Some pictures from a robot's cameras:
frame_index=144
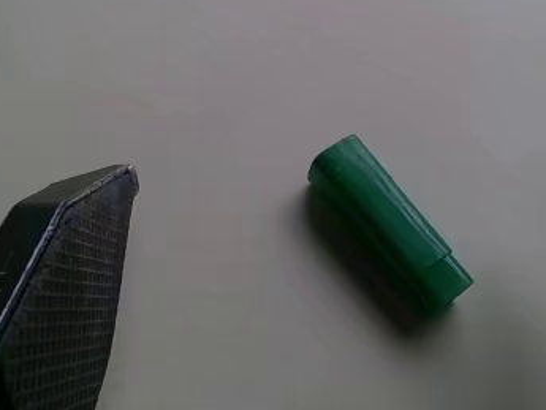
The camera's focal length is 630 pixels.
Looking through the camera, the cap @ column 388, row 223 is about 10 cm away.
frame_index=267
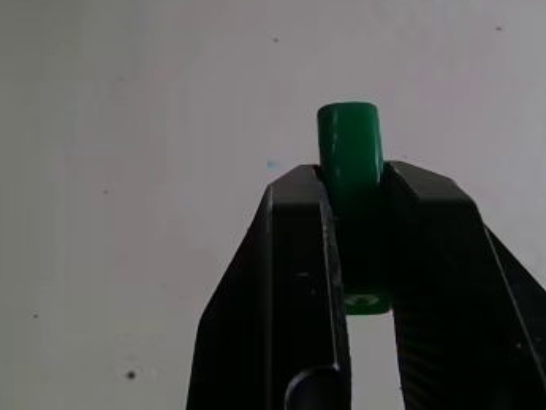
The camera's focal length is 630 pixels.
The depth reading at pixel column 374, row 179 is 9 cm.
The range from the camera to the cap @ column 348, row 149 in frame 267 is 9 cm.
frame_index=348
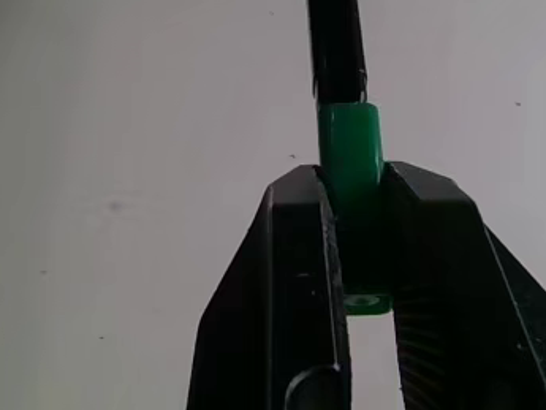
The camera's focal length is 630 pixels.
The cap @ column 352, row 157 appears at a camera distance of 9 cm.
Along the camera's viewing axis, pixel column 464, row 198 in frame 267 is 8 cm out.
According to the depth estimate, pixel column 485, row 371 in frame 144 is 11 cm from the camera.
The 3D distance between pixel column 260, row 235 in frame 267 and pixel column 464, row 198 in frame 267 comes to 3 cm.
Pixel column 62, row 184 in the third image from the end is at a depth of 9 cm.
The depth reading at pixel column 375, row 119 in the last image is 9 cm.
